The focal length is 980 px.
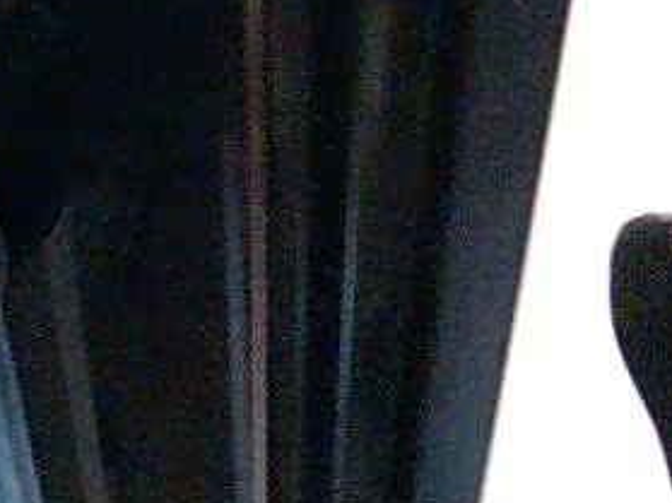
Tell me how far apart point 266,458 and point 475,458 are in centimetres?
2.9

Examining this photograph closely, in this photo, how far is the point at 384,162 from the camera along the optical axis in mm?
108

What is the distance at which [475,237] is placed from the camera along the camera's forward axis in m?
0.116

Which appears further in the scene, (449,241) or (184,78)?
(449,241)

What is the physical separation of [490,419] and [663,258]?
46mm

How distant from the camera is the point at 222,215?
4.27 inches

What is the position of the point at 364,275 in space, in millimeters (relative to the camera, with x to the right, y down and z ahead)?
(3, 3, 120)

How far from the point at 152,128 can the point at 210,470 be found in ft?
0.188

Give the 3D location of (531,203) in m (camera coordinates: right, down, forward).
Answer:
(0.021, -0.005, 0.113)

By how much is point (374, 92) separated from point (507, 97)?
0.014m

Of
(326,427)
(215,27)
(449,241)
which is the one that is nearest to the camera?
(215,27)

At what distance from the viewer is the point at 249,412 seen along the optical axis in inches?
5.19

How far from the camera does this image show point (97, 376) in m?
0.123

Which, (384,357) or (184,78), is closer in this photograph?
(184,78)

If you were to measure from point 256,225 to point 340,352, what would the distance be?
0.025 metres

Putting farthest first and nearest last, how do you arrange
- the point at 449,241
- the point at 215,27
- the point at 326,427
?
the point at 326,427, the point at 449,241, the point at 215,27

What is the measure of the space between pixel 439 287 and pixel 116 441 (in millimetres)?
48

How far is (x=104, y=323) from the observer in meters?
0.116

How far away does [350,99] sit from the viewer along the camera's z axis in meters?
0.102

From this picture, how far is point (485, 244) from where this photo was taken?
116mm

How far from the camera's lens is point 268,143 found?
0.344 ft

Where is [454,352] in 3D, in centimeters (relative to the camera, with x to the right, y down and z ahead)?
(1.4, 1.3, 12.8)
